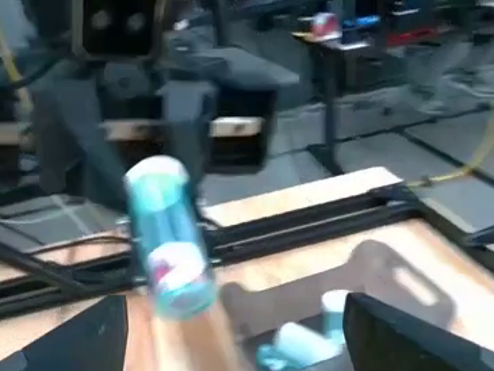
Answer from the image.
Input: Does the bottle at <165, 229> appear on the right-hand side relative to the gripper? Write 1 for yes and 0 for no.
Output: 0
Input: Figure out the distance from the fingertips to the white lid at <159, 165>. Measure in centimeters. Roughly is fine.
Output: Approximately 9 cm.
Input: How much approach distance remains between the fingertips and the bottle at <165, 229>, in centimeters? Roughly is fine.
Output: Approximately 6 cm.
